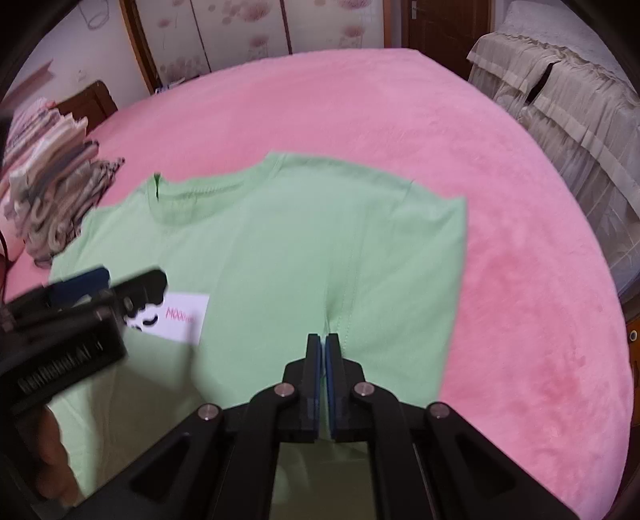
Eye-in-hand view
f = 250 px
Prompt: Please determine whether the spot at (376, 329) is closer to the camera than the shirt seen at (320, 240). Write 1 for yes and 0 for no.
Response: 1

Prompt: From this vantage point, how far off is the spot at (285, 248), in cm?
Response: Around 17.6 cm.

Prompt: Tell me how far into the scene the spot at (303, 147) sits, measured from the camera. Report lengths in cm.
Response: It's about 25.1 cm away.

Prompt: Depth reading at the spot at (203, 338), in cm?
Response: It's roughly 15.0 cm from the lens.

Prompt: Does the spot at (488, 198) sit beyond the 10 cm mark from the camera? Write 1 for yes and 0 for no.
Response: 1

